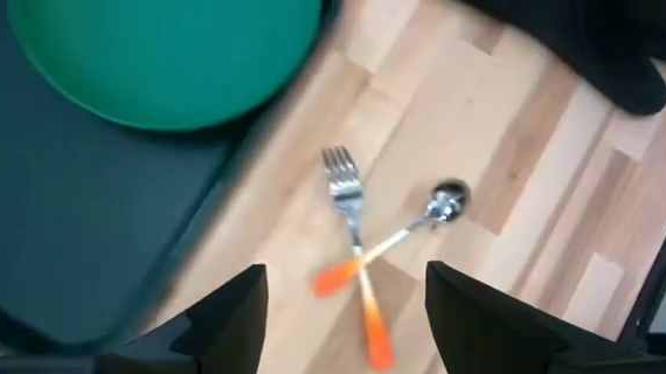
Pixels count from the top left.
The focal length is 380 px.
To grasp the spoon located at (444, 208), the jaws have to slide right.
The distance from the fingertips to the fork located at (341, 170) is 231 mm.
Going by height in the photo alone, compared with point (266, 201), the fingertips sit lower.
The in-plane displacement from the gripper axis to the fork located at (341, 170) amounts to 17 mm to the right and 22 mm down.
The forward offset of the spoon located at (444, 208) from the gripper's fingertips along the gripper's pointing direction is 226 mm.
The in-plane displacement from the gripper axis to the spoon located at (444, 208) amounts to 111 mm to the right and 56 mm down.
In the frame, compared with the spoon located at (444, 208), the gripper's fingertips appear lower.
